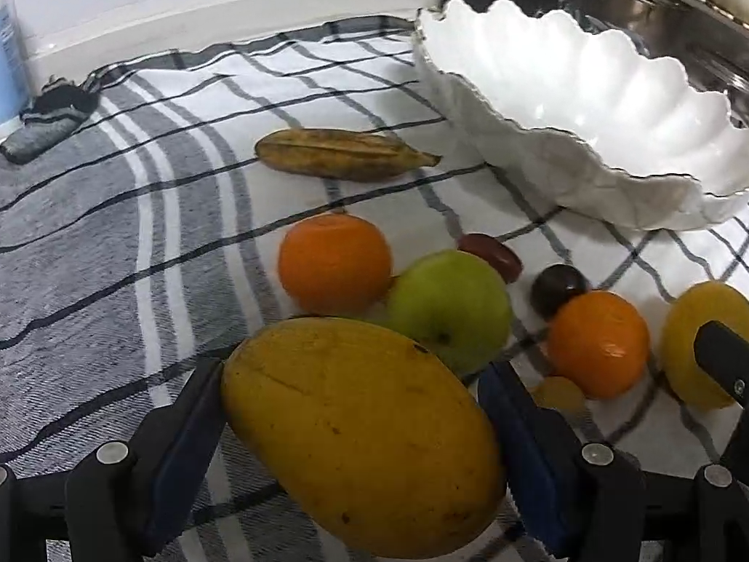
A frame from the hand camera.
If a tool sweeps the yellow round fruit at pixel 684,348 leftward in the camera image, does the yellow round fruit at pixel 684,348 get closer to the yellow mango?
yes

Which would a vertical shutter slit moving right-to-left across the frame expose last, the yellow round fruit at pixel 684,348 or the green apple?
the green apple

